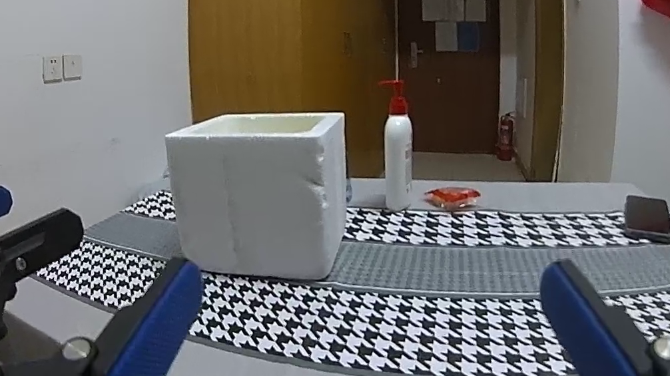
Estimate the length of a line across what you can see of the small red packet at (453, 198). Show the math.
Real span ≈ 8.3 cm
Endpoints: (426, 198), (477, 198)
Span in the image = 477 − 426 = 51 px
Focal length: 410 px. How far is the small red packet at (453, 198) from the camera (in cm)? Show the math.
Depth = focal length × real span ÷ span in the image = 410 × 8.3 ÷ 51 = 66.7 cm
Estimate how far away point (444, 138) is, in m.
4.167
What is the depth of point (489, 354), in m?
0.294
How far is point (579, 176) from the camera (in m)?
1.800
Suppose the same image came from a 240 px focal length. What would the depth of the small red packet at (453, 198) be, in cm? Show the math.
Depth = focal length × real span ÷ span in the image = 240 × 8.3 ÷ 51 = 39.1 cm
